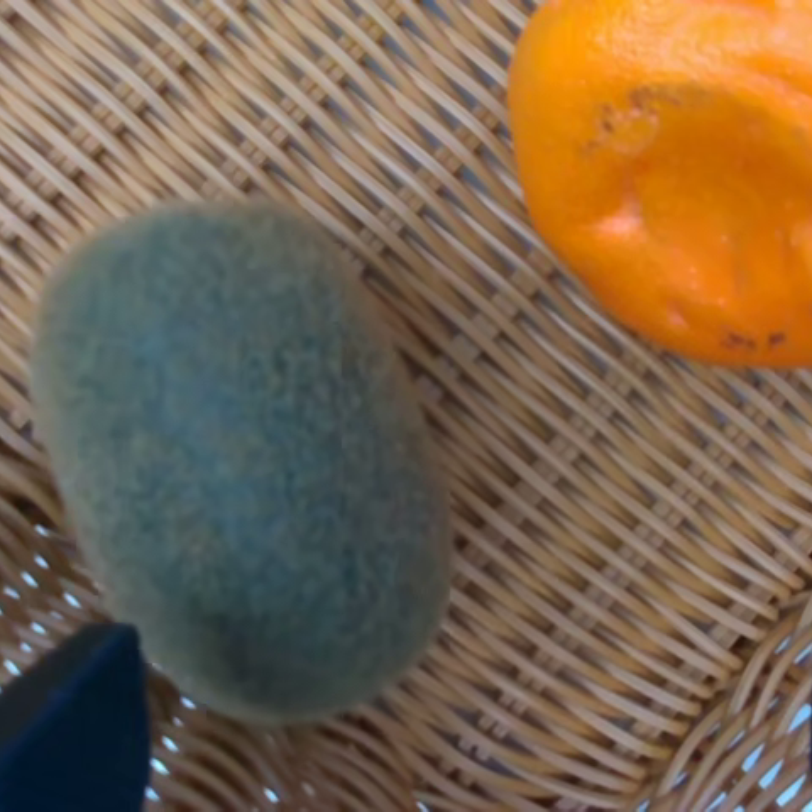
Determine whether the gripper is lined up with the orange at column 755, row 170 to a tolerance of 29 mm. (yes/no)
no
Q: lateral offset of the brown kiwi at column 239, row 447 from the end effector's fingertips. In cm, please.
For the brown kiwi at column 239, row 447: 2.7 cm to the left.
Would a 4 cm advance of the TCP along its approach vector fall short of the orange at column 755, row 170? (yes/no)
no
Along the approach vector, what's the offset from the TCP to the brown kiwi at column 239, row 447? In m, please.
The brown kiwi at column 239, row 447 is 0.009 m ahead.
